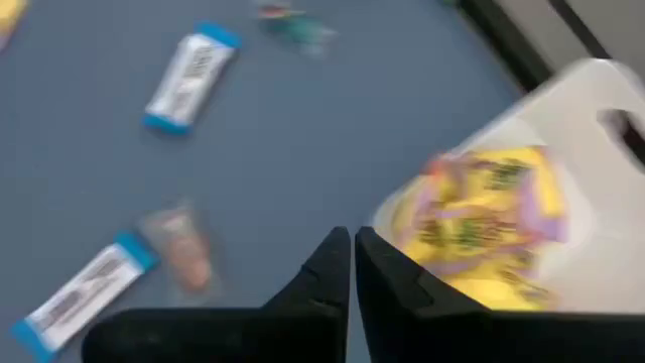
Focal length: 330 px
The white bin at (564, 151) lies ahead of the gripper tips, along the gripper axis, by 15.5cm.
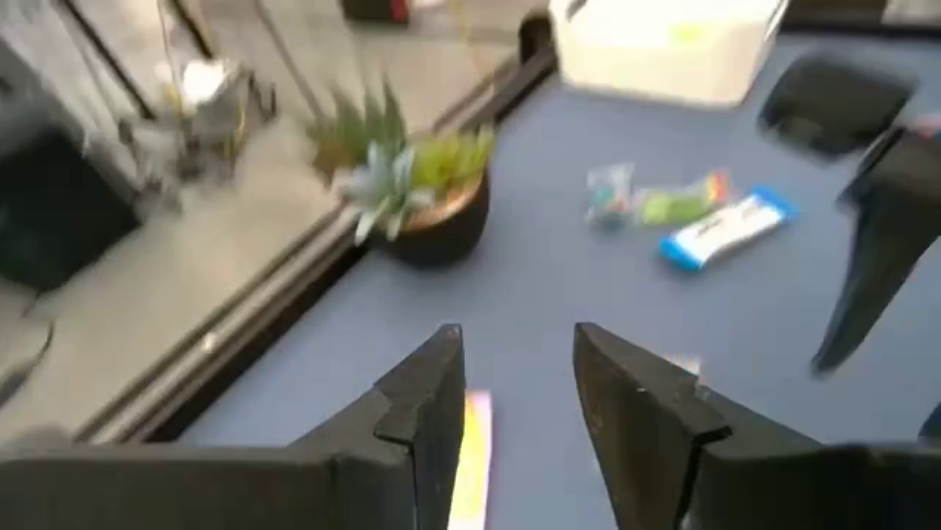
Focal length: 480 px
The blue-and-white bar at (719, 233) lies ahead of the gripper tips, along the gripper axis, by 20.1cm.
